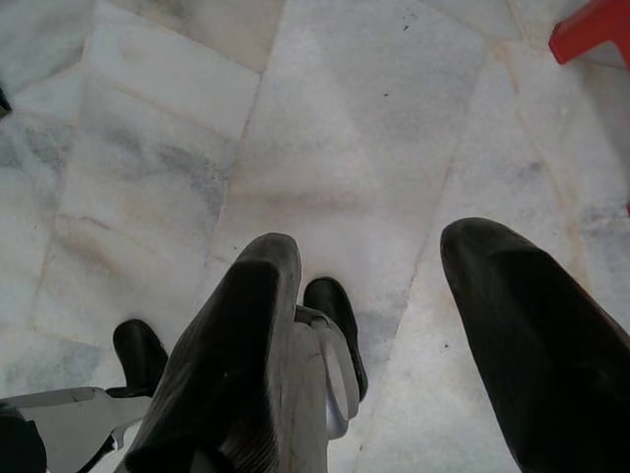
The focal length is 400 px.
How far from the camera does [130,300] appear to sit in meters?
0.66

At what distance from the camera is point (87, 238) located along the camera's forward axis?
0.67 metres

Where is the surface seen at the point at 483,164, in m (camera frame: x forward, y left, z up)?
(0.613, -0.263, 0.104)

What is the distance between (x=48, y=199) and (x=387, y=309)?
0.60 meters

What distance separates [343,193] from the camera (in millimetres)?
632

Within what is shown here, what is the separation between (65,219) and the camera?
2.205ft

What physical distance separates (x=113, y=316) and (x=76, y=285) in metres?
0.09

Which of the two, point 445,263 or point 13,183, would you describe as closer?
point 445,263

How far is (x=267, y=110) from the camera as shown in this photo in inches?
25.22

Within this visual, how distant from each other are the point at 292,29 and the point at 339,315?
459mm

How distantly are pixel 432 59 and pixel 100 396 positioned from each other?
0.64 metres

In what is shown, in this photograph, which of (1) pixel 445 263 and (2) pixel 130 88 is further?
(2) pixel 130 88

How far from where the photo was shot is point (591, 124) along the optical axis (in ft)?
1.96

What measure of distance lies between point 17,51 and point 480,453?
3.325ft

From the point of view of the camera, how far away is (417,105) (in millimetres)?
620

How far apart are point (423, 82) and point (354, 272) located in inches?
12.50

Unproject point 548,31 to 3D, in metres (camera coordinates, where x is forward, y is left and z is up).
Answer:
(0.601, -0.358, 0.305)

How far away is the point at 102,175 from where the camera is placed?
2.184ft

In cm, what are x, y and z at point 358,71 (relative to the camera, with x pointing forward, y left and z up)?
(62.8, -7.0, 25.3)

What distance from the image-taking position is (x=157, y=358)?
63.6cm

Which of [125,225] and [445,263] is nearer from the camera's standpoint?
[445,263]
